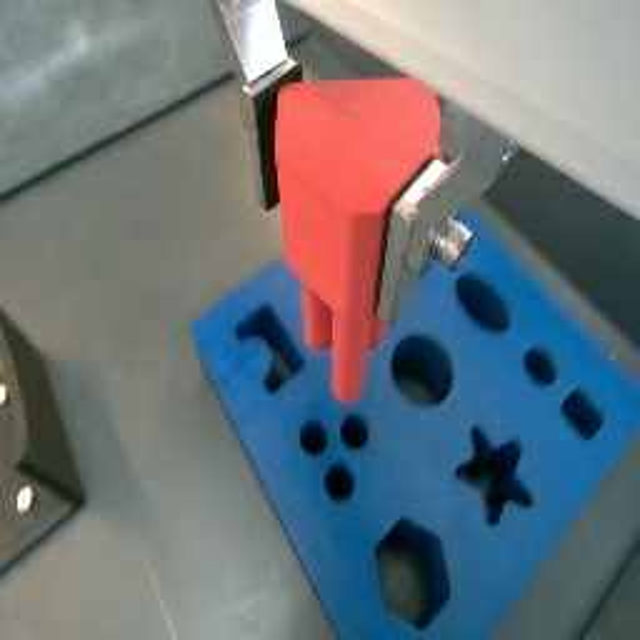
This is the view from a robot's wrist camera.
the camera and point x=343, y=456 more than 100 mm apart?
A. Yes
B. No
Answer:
A.
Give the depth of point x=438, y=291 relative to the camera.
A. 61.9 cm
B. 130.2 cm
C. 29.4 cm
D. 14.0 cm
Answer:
C.
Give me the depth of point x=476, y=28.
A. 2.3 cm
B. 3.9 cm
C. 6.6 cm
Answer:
C.
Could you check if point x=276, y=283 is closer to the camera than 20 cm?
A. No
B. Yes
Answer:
A.
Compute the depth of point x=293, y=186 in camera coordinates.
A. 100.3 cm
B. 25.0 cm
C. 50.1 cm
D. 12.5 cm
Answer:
D.
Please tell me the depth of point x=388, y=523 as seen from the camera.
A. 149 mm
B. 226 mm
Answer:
B.
